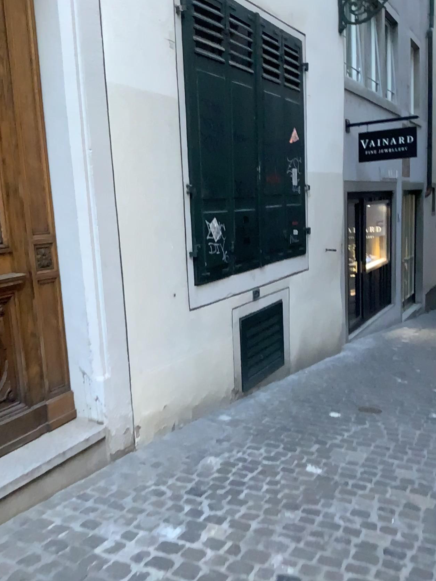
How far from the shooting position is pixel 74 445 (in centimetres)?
286

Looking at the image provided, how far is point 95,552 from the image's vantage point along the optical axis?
2265 mm

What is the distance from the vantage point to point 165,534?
2.41 metres

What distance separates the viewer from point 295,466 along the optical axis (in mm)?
3179

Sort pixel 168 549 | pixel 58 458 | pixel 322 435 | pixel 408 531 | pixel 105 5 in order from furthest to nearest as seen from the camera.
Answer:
pixel 322 435, pixel 105 5, pixel 58 458, pixel 408 531, pixel 168 549

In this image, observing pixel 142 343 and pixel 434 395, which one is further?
pixel 434 395

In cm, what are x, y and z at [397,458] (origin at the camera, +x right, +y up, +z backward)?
(109, -102, -336)

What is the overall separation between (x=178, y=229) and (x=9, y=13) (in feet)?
4.95

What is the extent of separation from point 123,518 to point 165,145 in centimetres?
214

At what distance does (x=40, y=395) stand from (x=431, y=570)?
203cm

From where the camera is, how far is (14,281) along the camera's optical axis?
2779mm

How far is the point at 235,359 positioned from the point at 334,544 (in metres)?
2.18

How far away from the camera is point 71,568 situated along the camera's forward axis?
2.16 metres

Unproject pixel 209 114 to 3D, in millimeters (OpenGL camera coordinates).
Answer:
(-56, 1209, -3839)

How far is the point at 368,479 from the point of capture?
3048mm

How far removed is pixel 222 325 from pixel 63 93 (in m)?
2.05

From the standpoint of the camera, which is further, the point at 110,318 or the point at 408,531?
the point at 110,318

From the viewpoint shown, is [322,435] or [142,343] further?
[322,435]

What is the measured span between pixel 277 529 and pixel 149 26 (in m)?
2.80

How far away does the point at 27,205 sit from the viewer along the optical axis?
2.84 metres

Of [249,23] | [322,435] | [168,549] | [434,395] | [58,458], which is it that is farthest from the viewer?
[434,395]

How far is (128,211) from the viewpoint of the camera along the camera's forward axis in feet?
10.4

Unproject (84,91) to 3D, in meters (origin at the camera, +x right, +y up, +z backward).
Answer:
(-0.69, 1.03, -2.88)
